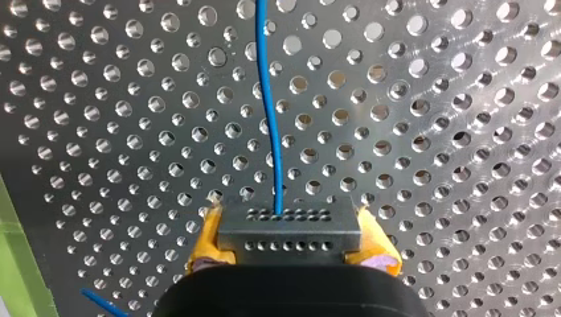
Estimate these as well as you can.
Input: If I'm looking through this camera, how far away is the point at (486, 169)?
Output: 21.5 cm.
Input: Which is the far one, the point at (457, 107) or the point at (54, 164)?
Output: The point at (54, 164).
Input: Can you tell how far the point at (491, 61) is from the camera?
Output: 19.3 cm.
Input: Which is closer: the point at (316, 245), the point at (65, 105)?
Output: The point at (316, 245).
